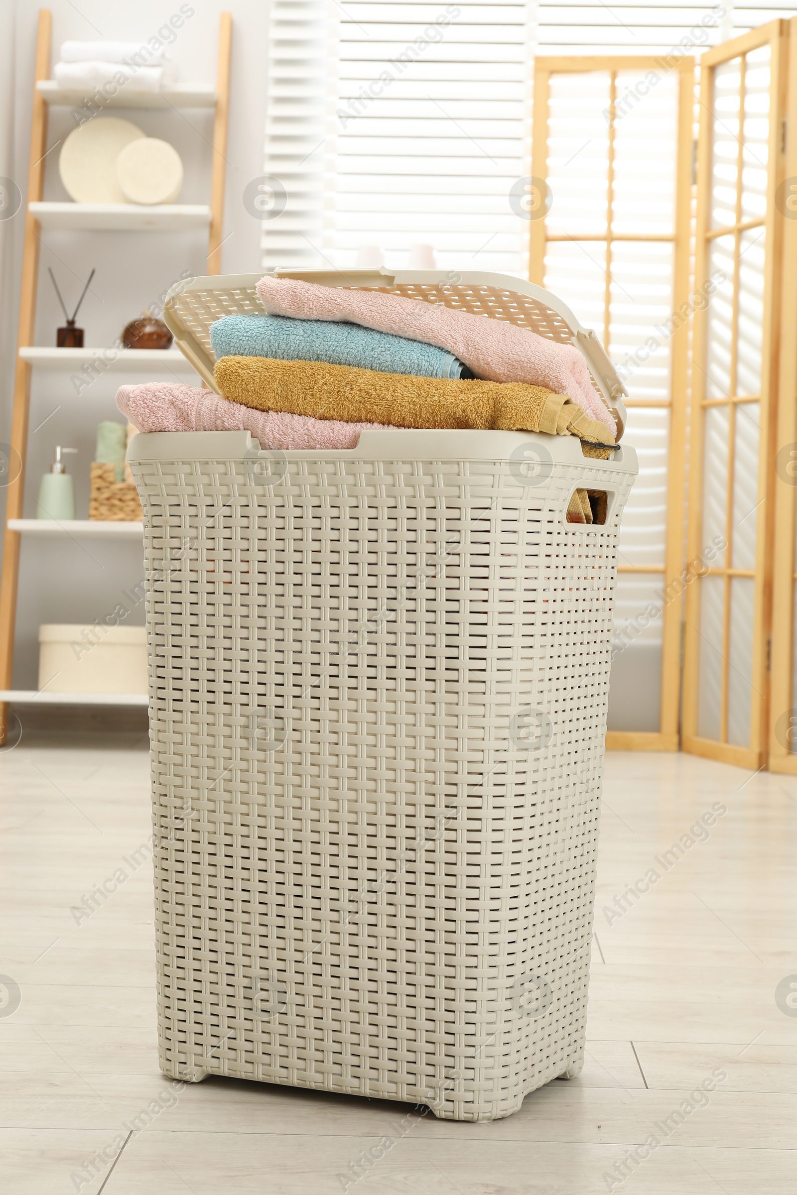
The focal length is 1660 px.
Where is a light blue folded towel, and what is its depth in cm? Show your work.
Pixel: (330, 345)
Edges: (210, 329), (468, 369)
Span in the image = √((468 − 210)² + (369 − 329)²) = 261 px
Real span ≈ 24.4 cm
Distance = focal length × real span / span in the image = 1660 × 24.4 / 261 = 155.2 cm
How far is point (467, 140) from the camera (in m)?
3.786
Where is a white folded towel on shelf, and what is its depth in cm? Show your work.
Pixel: (114, 53)
Edges: (61, 51), (168, 55)
Span in the image = √((168 − 61)² + (55 − 51)²) = 107 px
Real span ≈ 22.6 cm
Distance = focal length × real span / span in the image = 1660 × 22.6 / 107 = 350.6 cm
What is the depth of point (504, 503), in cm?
147.0
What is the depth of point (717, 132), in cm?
367.9
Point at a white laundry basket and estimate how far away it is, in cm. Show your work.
Pixel: (379, 758)
Edges: (223, 280), (379, 1092)
Span in the image = √((379 − 223)² + (1092 − 280)²) = 827 px
Real span ≈ 75.7 cm
Distance = focal length × real span / span in the image = 1660 × 75.7 / 827 = 151.9 cm
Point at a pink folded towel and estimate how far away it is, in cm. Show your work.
Pixel: (451, 335)
Edges: (261, 281), (608, 410)
Span in the image = √((608 − 261)² + (410 − 281)²) = 370 px
Real span ≈ 34.2 cm
Distance = focal length × real span / span in the image = 1660 × 34.2 / 370 = 153.4 cm
